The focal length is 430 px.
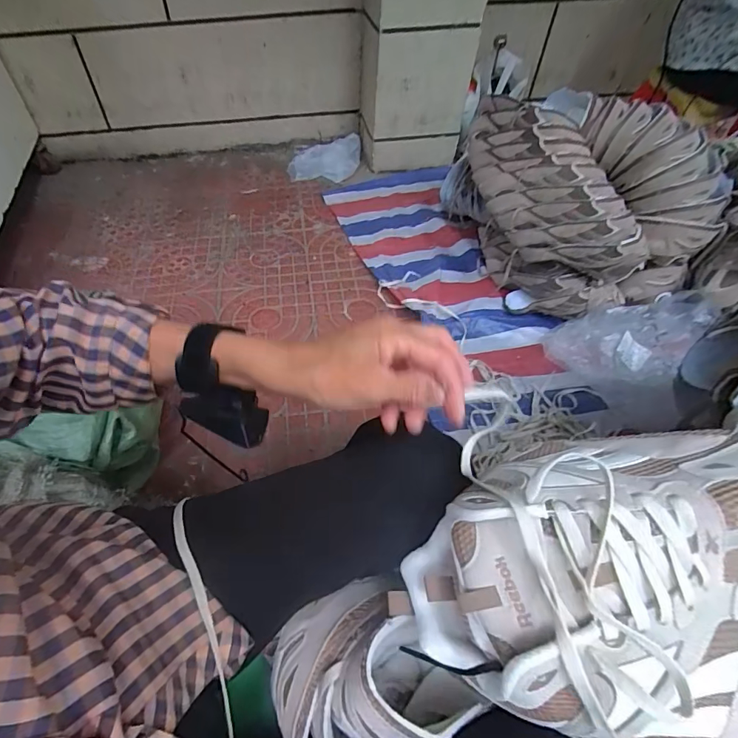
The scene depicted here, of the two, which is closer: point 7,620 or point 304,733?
point 7,620

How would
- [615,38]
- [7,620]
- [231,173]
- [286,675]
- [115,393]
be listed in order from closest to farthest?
1. [7,620]
2. [115,393]
3. [286,675]
4. [615,38]
5. [231,173]

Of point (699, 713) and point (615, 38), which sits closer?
point (699, 713)

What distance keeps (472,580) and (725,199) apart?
98.7 cm

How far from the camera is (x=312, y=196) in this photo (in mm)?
1368

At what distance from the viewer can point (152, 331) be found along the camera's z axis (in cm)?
28.6

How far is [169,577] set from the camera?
0.329 metres

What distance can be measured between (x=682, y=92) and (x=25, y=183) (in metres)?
1.998

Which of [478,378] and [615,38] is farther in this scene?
[615,38]

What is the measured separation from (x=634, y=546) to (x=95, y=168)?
1817 millimetres

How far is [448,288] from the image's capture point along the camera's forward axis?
3.803 ft

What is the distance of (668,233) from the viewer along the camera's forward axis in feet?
3.052

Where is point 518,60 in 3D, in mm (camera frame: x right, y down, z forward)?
(413, -877, 1224)

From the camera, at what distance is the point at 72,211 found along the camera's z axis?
1.296 metres

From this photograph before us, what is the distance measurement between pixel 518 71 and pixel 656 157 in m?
0.587

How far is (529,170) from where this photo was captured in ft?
2.937

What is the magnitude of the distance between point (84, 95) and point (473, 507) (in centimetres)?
168.3

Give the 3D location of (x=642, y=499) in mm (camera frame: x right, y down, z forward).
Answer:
(150, 72, 261)

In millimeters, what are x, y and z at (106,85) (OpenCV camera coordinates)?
(-782, -845, 1151)

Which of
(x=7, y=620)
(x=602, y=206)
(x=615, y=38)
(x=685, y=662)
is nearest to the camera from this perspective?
(x=7, y=620)

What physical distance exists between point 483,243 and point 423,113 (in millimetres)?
445

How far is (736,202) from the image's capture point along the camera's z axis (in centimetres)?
90.9

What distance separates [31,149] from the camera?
1246 millimetres
